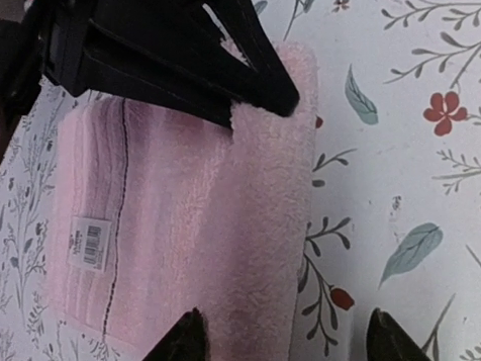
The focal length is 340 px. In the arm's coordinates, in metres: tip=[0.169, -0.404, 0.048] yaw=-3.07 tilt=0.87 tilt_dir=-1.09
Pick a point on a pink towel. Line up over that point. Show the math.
Pink towel: at (197, 209)
Spot straight below the gripper: (329, 312)
Error right in the image ≈ -0.053 m
Error up in the image ≈ 0.043 m
Image right, in the arm's axes = (cos(yaw), sin(yaw)) = (cos(-3.07), sin(-3.07)) = (-0.997, -0.072)
Image up, in the arm's axes = (-sin(yaw), cos(yaw)) = (0.072, -0.997)
Move = error right × image right + error up × image up = -0.053 × (-0.997, -0.072) + 0.043 × (0.072, -0.997) = (0.056, -0.039) m
Goal = tip + move = (0.169, -0.404) + (0.056, -0.039) = (0.225, -0.443) m
Length of the move = √(0.056² + (-0.039)²) = 0.068 m
Lined up before moving (within 0.02 m)? 0.068 ≥ 0.02, so no
